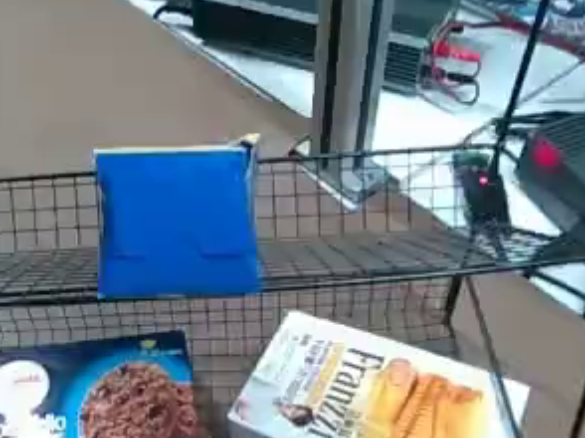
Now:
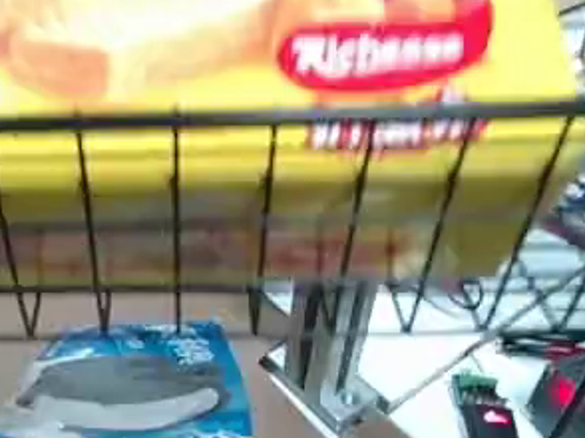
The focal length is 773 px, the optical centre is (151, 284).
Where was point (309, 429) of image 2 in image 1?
[333, 200]
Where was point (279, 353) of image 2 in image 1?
[305, 146]
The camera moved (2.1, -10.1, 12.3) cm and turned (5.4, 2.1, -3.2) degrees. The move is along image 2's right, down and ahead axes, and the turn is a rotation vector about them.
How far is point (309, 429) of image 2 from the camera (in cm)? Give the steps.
Same point in image 1: (333, 200)
Lens distortion: small
With the camera's turn undone = (333, 200) rotated by (-5.4, -2.1, 3.2) degrees = (305, 283)
Shift in y = 283 − 429 = -146 px
Pixels from centre = 283 − 284 = -1 px
Depth = (focal length × move down − pixels from centre × move ahead) ÷ shift = (773 × (-10.1) − (-1) × 12.3) ÷ (-146) = (-7807.3 − (-12.3)) ÷ (-146) = -7795 ÷ (-146) = 53.4 cm
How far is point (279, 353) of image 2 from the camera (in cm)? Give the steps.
Same point in image 1: (305, 146)
Lens distortion: small
With the camera's turn undone = (305, 146) rotated by (-5.4, -2.1, 3.2) degrees = (279, 229)
Shift in y = 229 − 353 = -124 px
Pixels from centre = 229 − 284 = -55 px
Depth = (focal length × move down − pixels from centre × move ahead) ÷ shift = (773 × (-10.1) − (-55) × 12.3) ÷ (-124) = (-7807.3 − (-676.5)) ÷ (-124) = -7130.8 ÷ (-124) = 57.5 cm
